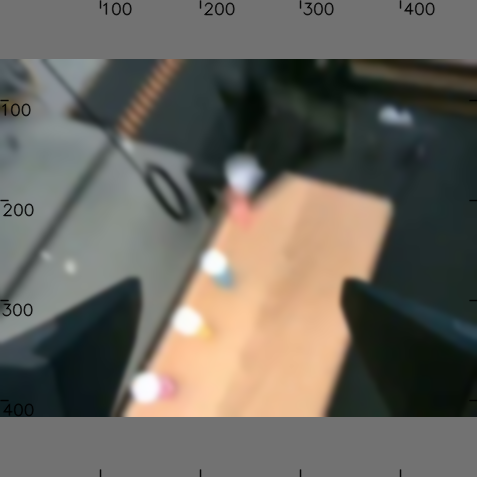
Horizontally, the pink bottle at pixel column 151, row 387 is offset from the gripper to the left.
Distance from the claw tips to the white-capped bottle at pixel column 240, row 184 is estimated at 6 inches.
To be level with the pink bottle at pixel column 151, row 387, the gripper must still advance 6 inches.
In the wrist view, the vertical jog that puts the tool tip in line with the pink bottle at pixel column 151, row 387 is 7 inches down.
